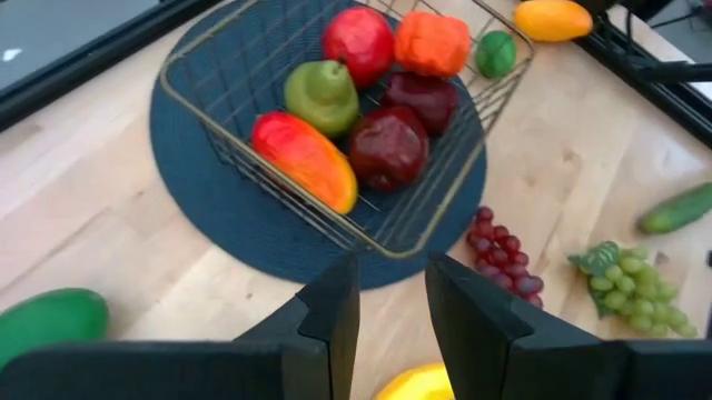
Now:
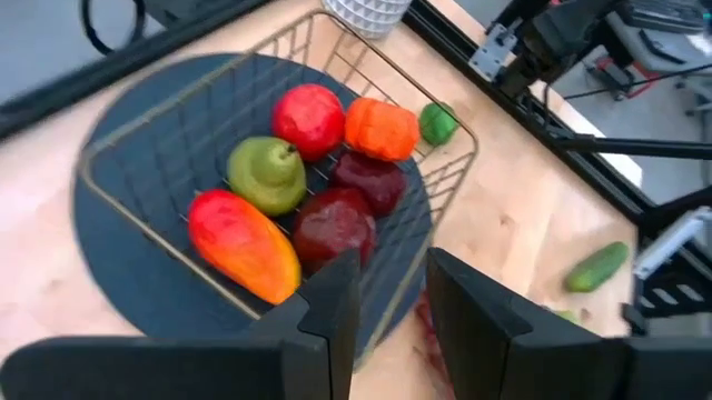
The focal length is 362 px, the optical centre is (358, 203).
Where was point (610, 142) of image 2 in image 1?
[705, 68]
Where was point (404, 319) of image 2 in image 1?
[454, 246]
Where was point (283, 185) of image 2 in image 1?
[336, 102]
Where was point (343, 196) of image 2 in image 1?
[395, 112]
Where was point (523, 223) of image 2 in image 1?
[591, 161]
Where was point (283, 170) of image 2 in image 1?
[335, 85]
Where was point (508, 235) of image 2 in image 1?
[573, 171]
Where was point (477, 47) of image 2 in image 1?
out of view
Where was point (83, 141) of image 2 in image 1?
[156, 71]
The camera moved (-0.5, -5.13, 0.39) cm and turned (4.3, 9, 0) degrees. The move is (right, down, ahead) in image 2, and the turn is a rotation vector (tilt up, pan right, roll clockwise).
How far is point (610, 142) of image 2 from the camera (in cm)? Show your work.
In image 1: (705, 68)
Lens distortion: small
Corrected for the turn = (705, 68) rotated by (-4.3, -9, 0) degrees = (603, 112)
Parallax in y = 112 - 142 = -30 px
Pixels from centre = 112 - 203 = -91 px
Depth = (focal length · move down - pixels from centre · move ahead) / parallax = (362 · (-5.13) - (-91) · 0.39) / (-30) = (-1857.06 - (-35.49)) / (-30) = -1821.57 / (-30) = 60.7 cm
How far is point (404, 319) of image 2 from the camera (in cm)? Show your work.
In image 1: (454, 246)
Lens distortion: small
Corrected for the turn = (454, 246) rotated by (-4.3, -9, 0) degrees = (396, 272)
Parallax in y = 272 - 319 = -47 px
Pixels from centre = 272 - 203 = 69 px
Depth = (focal length · move down - pixels from centre · move ahead) / parallax = (362 · (-5.13) - 69 · 0.39) / (-47) = (-1857.06 - 26.91) / (-47) = -1883.97 / (-47) = 40.1 cm
